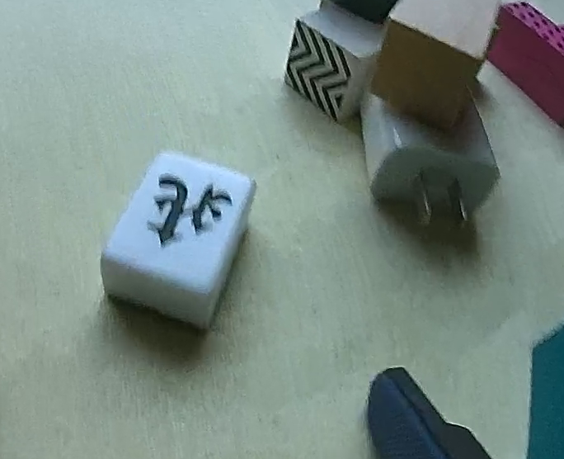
Is the white charger plug at column 427, row 154 more distant from the camera than 56 mm?
yes

Distance between the zigzag-patterned cube at column 324, row 68 and the tan wooden block at column 439, row 43 please
Tell me briefly.
About 53 mm, straight-line.

Depth estimate for the tan wooden block at column 439, row 43, please. Tell me briefly.
That's 124 mm.

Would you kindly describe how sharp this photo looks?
Slightly blurry and grainy

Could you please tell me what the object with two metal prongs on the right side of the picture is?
A white charger plug

Camera-to-white mahjong tile at column 179, row 237 range? Tell me briefly.
112 mm, roughly.

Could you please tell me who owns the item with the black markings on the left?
Sorry, the photo can't show that.

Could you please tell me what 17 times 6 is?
102

